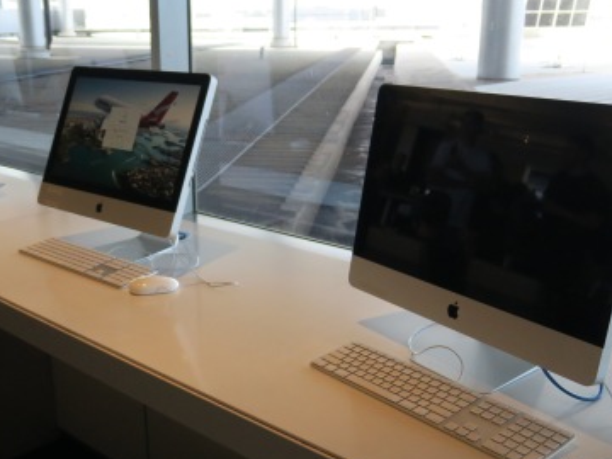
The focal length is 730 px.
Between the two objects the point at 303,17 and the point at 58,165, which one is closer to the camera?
the point at 58,165

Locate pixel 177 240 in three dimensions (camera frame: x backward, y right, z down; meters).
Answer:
(-1.94, -0.34, 0.03)

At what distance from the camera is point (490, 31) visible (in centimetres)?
207

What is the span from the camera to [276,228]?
2.31 metres

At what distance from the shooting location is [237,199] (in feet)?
9.01

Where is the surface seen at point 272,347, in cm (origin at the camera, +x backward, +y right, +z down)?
(-137, -6, 22)

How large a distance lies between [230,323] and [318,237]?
2.56ft

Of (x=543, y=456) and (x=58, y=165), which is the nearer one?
(x=543, y=456)

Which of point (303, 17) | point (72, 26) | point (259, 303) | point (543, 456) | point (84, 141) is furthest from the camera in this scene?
point (72, 26)

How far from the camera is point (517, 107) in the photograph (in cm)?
120

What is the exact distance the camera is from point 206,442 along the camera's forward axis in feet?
6.42

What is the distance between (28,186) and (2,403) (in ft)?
2.73

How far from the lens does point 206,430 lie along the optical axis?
46.6 inches

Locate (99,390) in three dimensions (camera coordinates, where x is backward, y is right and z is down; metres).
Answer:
(-2.22, -0.64, 0.50)

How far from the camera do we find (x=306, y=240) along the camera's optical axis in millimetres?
2172

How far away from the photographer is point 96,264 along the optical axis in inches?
69.6

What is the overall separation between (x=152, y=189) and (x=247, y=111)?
1.69 m

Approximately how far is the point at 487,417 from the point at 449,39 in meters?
1.35

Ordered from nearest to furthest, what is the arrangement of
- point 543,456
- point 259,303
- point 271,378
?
point 543,456, point 271,378, point 259,303

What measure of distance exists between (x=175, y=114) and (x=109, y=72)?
289 mm

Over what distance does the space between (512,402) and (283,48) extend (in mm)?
2264

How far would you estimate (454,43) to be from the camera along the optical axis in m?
2.15

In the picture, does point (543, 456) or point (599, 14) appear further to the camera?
point (599, 14)
